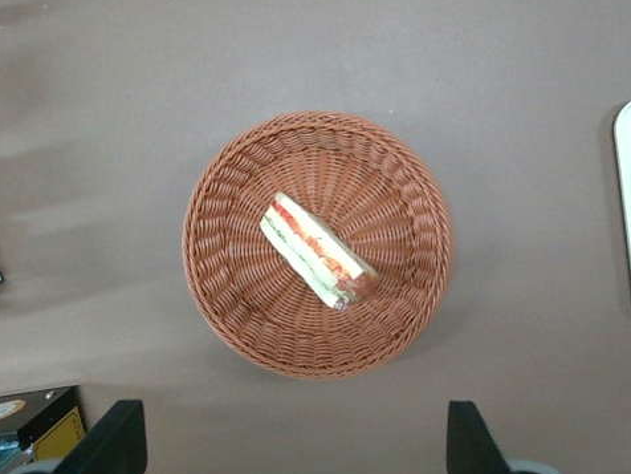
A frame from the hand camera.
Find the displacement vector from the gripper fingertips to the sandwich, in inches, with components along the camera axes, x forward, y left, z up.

[13.9, 0.4, 1.8]

